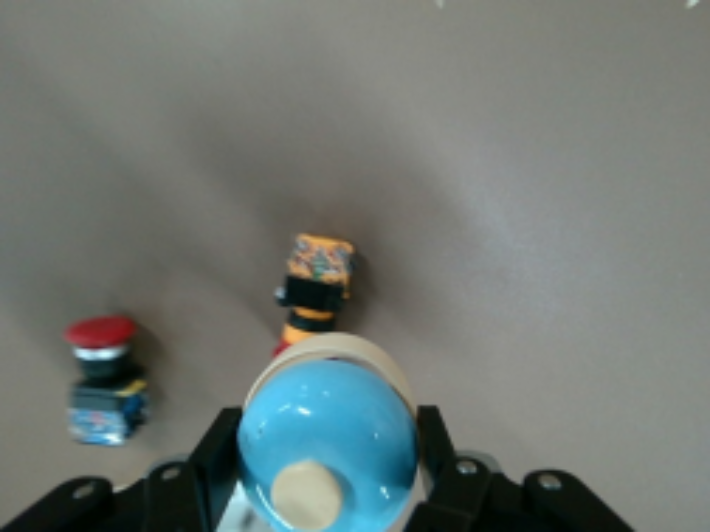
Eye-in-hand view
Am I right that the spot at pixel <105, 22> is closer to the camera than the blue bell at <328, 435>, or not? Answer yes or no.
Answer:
no
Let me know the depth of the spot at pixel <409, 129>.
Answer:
24.8 cm
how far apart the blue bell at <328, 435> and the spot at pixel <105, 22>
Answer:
28.4 cm
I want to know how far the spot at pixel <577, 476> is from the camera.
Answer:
26.6 cm
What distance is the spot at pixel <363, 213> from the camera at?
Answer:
25.9 cm
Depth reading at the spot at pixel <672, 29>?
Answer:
22.5 cm
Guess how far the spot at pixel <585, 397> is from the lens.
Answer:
25.8 cm
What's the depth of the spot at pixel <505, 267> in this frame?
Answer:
25.3 cm
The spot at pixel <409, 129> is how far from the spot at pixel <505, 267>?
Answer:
9.9 cm
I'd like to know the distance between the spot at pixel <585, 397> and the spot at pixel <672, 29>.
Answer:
20.9 cm
